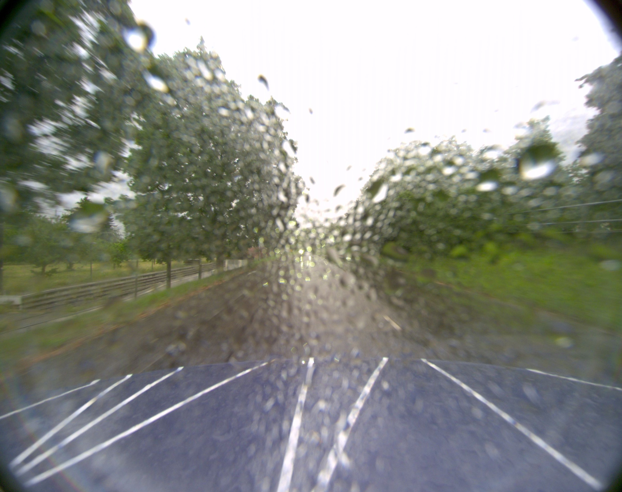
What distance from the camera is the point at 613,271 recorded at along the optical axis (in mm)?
5338

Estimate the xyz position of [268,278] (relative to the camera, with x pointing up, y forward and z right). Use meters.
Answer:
(-1.45, 10.55, -2.11)

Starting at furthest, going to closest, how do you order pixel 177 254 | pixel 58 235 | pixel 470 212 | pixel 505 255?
pixel 58 235, pixel 177 254, pixel 470 212, pixel 505 255

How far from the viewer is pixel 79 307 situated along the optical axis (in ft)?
51.9

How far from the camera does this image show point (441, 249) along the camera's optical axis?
445 inches

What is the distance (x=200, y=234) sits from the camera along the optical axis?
963cm

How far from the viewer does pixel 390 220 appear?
50.3 feet

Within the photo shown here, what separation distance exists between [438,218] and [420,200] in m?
1.22

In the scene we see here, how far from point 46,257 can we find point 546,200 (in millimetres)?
46691

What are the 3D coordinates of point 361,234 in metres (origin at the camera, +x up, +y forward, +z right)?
(1.44, 23.18, 5.19)

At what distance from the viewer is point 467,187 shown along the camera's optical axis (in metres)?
11.2

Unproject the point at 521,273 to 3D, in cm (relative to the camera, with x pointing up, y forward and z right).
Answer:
(-77, 677, 648)

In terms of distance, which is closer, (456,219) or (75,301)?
(456,219)

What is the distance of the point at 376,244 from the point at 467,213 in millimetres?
11334

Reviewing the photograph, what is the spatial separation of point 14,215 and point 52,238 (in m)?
29.9

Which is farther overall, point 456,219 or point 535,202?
point 535,202

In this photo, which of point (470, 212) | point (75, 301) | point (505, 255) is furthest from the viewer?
point (75, 301)

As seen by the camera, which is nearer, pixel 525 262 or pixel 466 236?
pixel 525 262

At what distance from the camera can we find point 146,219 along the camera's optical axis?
10.2 metres

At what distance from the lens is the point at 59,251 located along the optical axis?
24.8 meters

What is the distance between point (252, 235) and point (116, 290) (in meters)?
18.3

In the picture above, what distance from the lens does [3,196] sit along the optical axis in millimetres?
3461

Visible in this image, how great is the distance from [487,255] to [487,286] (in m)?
3.62
